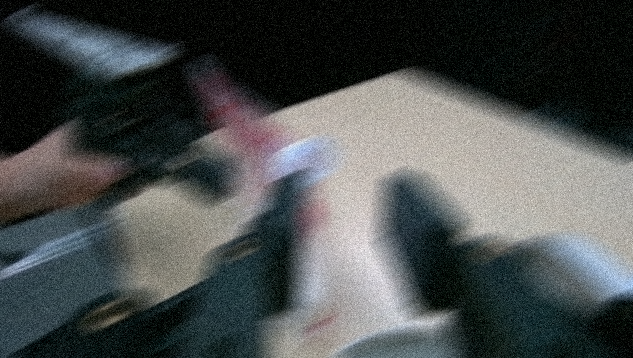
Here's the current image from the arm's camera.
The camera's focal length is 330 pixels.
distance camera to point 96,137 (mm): 233
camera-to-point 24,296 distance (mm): 1052
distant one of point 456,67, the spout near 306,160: point 456,67
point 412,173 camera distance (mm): 430
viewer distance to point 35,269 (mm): 1129
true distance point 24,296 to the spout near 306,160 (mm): 1373
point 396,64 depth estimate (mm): 1563
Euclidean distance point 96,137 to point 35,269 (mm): 1267
